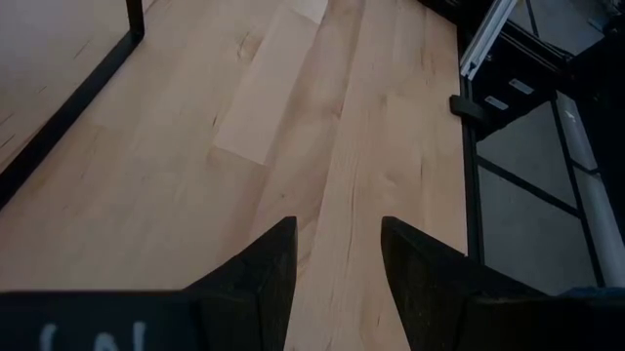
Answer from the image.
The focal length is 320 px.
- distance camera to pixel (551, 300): 4 cm.
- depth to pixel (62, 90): 20 cm.
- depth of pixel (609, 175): 214 cm.
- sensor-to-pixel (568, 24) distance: 304 cm.
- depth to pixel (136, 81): 23 cm.
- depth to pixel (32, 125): 19 cm.
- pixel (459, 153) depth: 35 cm.
